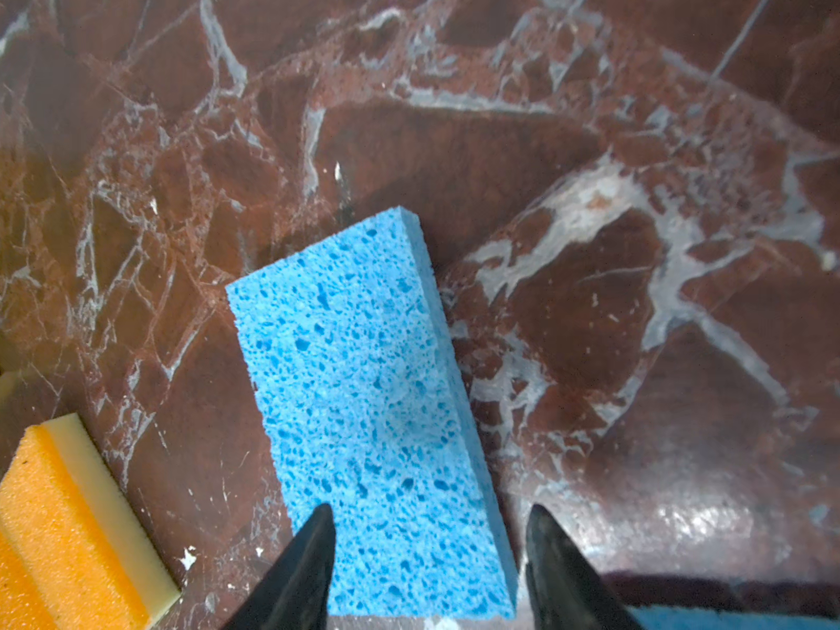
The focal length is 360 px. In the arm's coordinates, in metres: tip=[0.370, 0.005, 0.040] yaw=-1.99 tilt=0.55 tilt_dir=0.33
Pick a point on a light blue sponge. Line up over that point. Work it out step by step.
Light blue sponge: at (370, 427)
Spot straight below the gripper: (442, 486)
Error right in the image ≈ -0.025 m
Error up in the image ≈ 0.014 m
Image right, in the arm's axes = (cos(yaw), sin(yaw)) = (cos(-1.99), sin(-1.99)) = (-0.407, -0.913)
Image up, in the arm's axes = (-sin(yaw), cos(yaw)) = (0.913, -0.407)
Move = error right × image right + error up × image up = -0.025 × (-0.407, -0.913) + 0.014 × (0.913, -0.407) = (0.023, 0.017) m
Target = tip + move = (0.370, 0.005) + (0.023, 0.017) = (0.393, 0.022) m
Distance to move = √(0.023² + 0.017²) = 0.029 m
Lined up already (within 0.02 m)? 0.029 ≥ 0.02, so no
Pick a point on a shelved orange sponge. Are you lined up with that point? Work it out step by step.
Shelved orange sponge: at (73, 556)
Spot straight below the gripper: (442, 486)
Error right in the image ≈ -0.201 m
Error up in the image ≈ -0.073 m
Image right, in the arm's axes = (cos(yaw), sin(yaw)) = (cos(-1.99), sin(-1.99)) = (-0.407, -0.913)
Image up, in the arm's axes = (-sin(yaw), cos(yaw)) = (0.913, -0.407)
Move = error right × image right + error up × image up = -0.201 × (-0.407, -0.913) + (-0.073) × (0.913, -0.407) = (0.015, 0.213) m
Target = tip + move = (0.370, 0.005) + (0.015, 0.213) = (0.385, 0.218) m
Distance to move = √(0.015² + 0.213²) = 0.214 m
Lined up (within 0.02 m)? 0.214 ≥ 0.02, so no
